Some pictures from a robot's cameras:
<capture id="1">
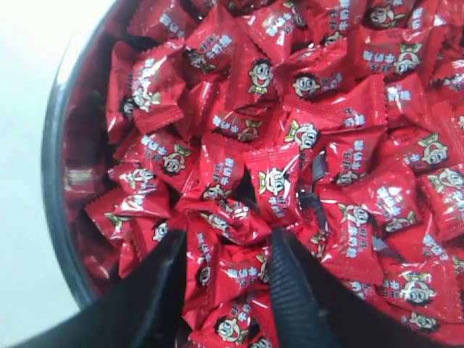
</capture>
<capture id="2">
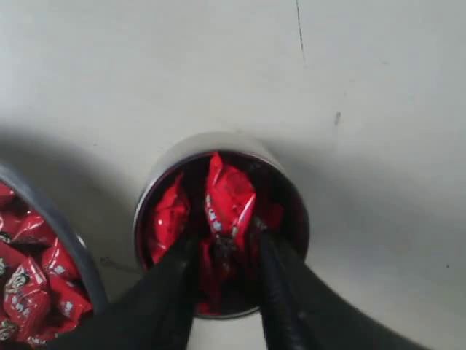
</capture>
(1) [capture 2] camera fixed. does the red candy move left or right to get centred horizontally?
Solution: Right
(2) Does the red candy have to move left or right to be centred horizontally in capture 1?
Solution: Left
